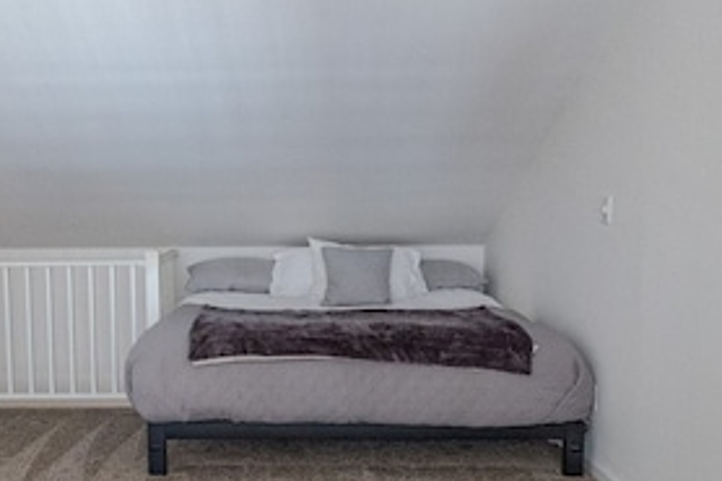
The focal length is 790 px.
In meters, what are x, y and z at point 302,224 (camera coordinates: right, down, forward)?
(-0.34, -0.08, 4.36)

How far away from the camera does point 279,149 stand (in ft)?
12.0

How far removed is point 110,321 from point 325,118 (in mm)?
1912

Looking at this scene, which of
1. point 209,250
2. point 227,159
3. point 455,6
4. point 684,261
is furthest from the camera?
point 209,250

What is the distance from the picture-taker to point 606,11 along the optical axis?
9.74ft

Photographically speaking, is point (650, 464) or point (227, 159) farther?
point (227, 159)

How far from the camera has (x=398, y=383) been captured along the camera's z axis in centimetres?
304

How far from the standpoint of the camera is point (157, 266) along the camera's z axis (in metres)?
3.87

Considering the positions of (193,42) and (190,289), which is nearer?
(193,42)

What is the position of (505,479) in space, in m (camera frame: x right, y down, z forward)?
(0.54, 0.92, 3.07)

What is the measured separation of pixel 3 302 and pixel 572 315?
309 cm

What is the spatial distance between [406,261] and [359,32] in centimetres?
158

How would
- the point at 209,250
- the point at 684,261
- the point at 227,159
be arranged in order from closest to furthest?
the point at 684,261 → the point at 227,159 → the point at 209,250

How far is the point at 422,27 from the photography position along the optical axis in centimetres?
299

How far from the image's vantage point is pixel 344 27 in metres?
2.96

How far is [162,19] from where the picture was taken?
2851 millimetres

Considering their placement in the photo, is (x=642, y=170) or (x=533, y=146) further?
(x=533, y=146)

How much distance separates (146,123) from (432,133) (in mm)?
1274

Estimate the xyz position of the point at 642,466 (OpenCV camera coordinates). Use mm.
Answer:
(919, 753, 2727)

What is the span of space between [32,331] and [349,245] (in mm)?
1904

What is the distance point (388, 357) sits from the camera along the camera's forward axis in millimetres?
3037

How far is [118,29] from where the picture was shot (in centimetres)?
288

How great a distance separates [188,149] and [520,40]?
1510mm
